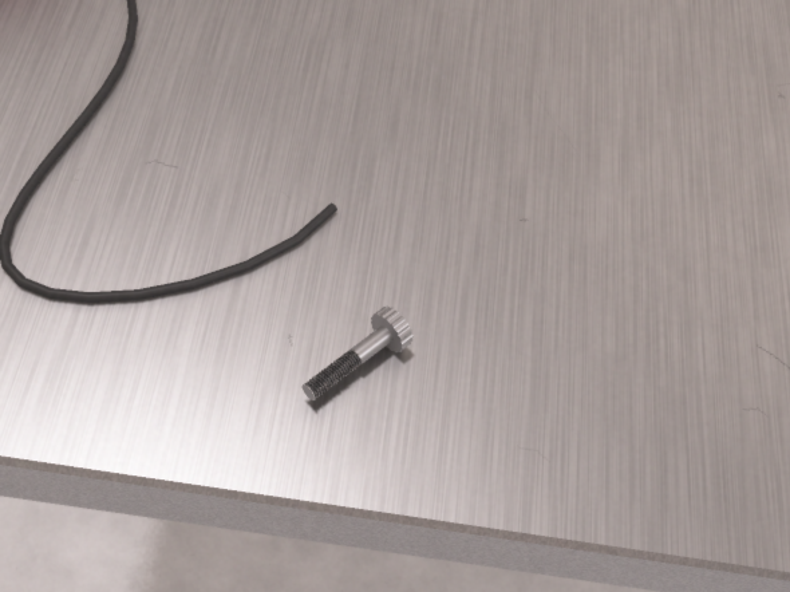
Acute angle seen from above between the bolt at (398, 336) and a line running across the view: 43°
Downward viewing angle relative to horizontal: 57°
